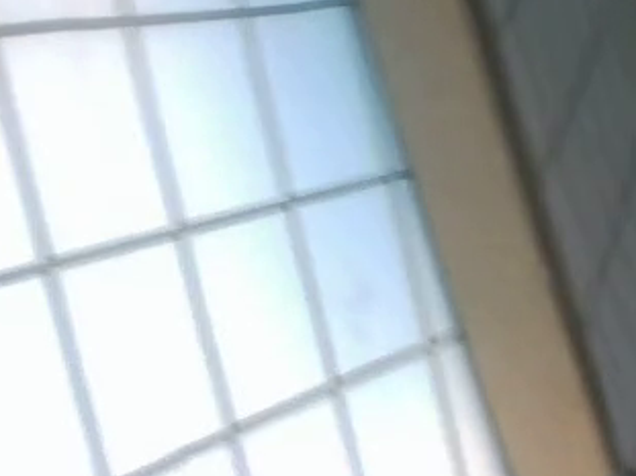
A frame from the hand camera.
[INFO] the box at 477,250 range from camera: 0.338 m.
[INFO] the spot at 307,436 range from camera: 0.299 m.
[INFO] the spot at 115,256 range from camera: 0.263 m.
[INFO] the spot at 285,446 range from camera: 0.292 m.
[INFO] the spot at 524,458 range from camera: 0.346 m.
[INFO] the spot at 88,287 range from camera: 0.255 m.
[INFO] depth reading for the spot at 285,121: 0.311 m.
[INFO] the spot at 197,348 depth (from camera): 0.276 m.
